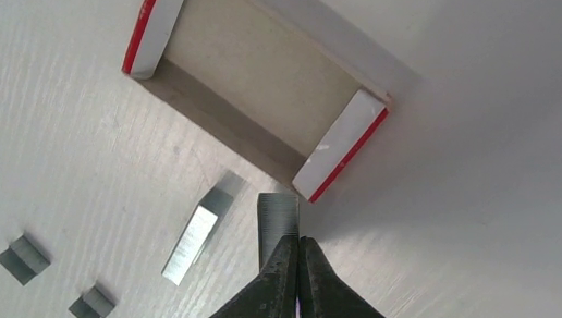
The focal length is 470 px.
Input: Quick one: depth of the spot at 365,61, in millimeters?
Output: approximately 125mm
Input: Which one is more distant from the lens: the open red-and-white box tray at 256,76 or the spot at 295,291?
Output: the open red-and-white box tray at 256,76
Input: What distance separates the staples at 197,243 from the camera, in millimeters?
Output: approximately 153mm
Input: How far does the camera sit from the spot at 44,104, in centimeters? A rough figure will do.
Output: approximately 16cm
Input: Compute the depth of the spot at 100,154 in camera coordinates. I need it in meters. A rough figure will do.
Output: approximately 0.17m
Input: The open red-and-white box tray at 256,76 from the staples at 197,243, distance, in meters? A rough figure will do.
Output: approximately 0.06m
